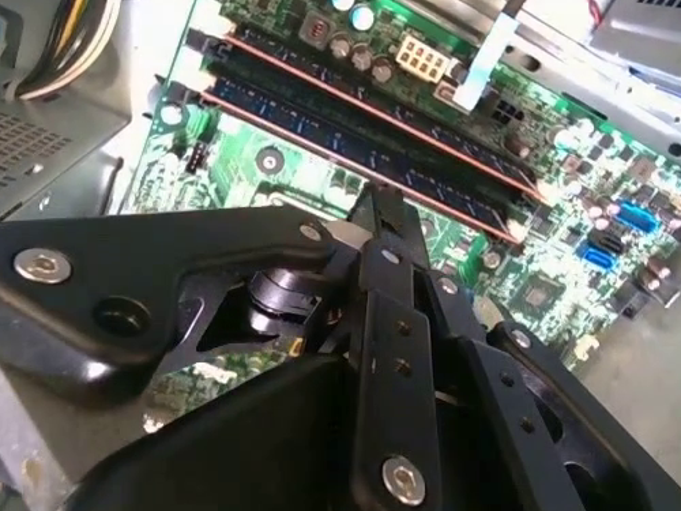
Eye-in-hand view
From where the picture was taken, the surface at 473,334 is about 4 inches away.
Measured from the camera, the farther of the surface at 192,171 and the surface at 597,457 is the surface at 192,171.
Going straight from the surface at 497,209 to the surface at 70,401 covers 8 inches.
